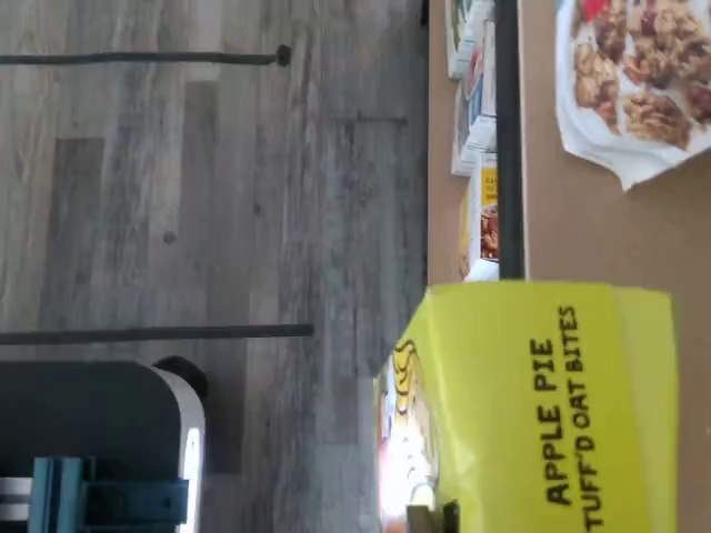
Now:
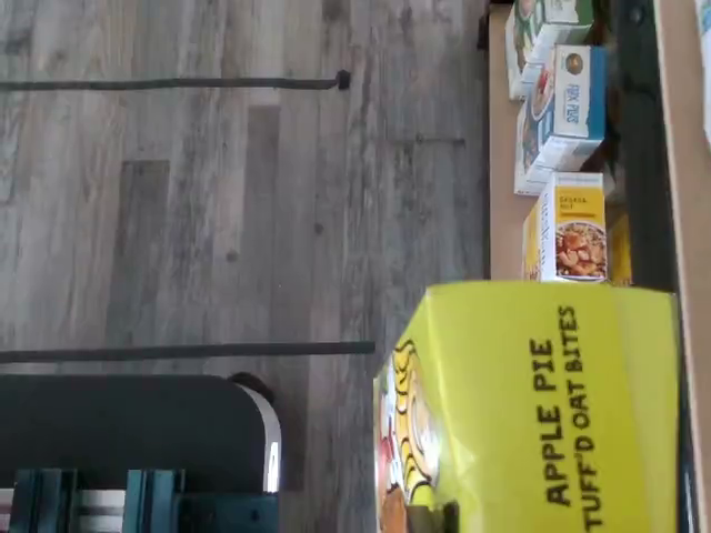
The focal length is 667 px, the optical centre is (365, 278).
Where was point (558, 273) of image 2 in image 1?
[482, 256]
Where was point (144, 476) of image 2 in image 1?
[52, 464]
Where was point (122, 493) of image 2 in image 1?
[29, 481]
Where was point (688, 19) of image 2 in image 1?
[549, 1]
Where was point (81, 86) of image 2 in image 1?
[14, 60]
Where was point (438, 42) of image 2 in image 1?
[380, 18]
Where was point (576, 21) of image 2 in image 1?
out of view
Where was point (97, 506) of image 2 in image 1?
[7, 494]
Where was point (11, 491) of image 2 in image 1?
out of view
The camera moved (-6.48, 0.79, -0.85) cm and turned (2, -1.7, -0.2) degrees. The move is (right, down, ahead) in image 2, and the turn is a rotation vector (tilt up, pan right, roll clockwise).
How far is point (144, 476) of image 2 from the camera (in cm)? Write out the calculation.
In image 1: (52, 464)
Lens distortion: small
With the camera's turn undone = (52, 464) rotated by (-2, 1.7, 0.2) degrees = (72, 486)
Parallax in x = 72 - 144 = -72 px
Pixels from centre = 72 - 365 = -293 px
Depth = (focal length * move right - pixels from centre * move ahead) / parallax = (667 * (-6.48) - (-293) * (-0.85)) / (-72) = (-4322.16 - 249.05) / (-72) = -4571.21 / (-72) = 63.5 cm
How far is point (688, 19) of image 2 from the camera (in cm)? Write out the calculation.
In image 1: (549, 1)
Lens distortion: small
With the camera's turn undone = (549, 1) rotated by (-2, 1.7, 0.2) degrees = (569, 26)
Parallax in x = 569 - 688 = -119 px
Pixels from centre = 569 - 365 = 204 px
Depth = (focal length * move right - pixels from centre * move ahead) / parallax = (667 * (-6.48) - 204 * (-0.85)) / (-119) = (-4322.16 - (-173.4)) / (-119) = -4148.76 / (-119) = 34.9 cm
